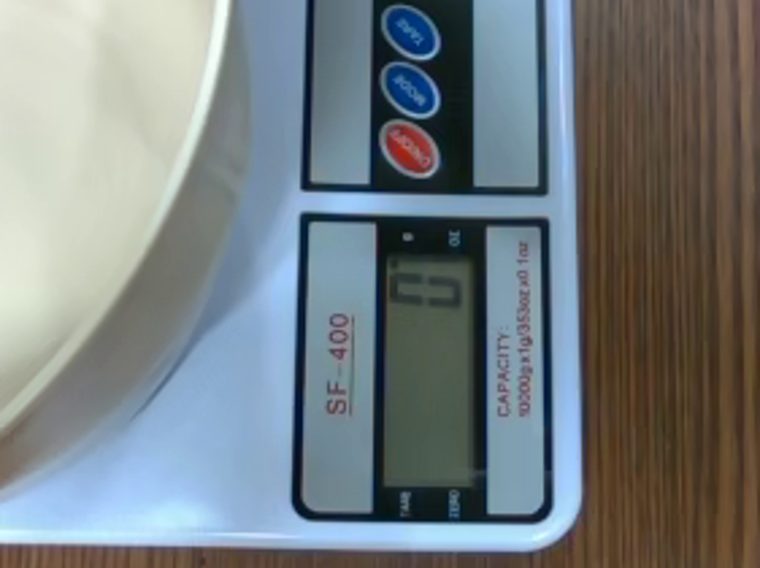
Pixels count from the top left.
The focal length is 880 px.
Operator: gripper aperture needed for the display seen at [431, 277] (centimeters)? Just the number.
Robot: 2
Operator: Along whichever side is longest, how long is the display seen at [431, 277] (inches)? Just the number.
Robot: 2
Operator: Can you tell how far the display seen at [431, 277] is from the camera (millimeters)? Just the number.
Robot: 196
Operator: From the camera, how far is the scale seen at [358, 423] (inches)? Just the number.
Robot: 8
